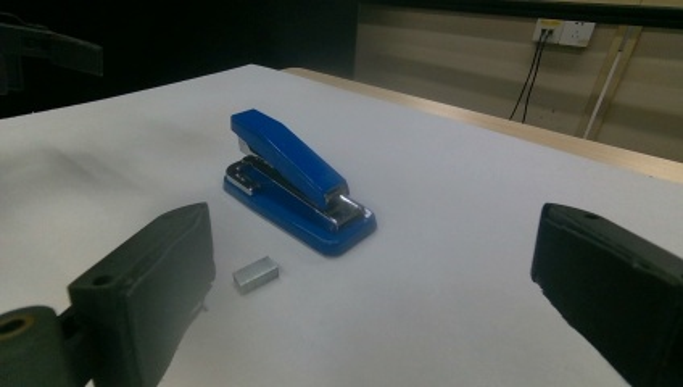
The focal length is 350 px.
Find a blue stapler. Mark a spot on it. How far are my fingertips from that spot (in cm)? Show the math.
Where the fingertips would meet: pixel (368, 213), depth ≈ 11.2 cm
Blue stapler: pixel (281, 181), depth ≈ 25.7 cm
Ahead = object depth - fingertip depth = 25.7 - 11.2 = 14.5 cm
Right of the fingertips ≈ -5.3 cm
Down from the fingertips ≈ -1.5 cm
Total distance = √(ahead² + right² + down²) = √(14.5² + (-5.3)² + (-1.5)²) = 15.5 cm
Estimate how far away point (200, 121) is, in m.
0.421
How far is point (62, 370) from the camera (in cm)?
4.9
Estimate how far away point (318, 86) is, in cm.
53.5
